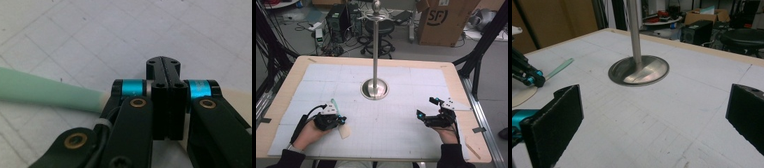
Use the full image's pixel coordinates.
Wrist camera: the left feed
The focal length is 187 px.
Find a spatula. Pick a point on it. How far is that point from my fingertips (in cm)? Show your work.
Where the fingertips would meet: at (159, 77), depth ≈ 11.4 cm
Spatula: at (26, 86), depth ≈ 9.2 cm
Forward = object depth − fingertip depth = 9.2 − 11.4 = -2.2 cm
Right of the fingertips ≈ -6.8 cm
Down from the fingertips ≈ 0.3 cm
Distance = √(forward² + right² + down²) = √((-2.2)² + (-6.8)² + 0.3²) = 7.2 cm
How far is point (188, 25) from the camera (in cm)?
13.4
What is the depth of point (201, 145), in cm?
6.5
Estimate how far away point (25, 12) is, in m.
0.136
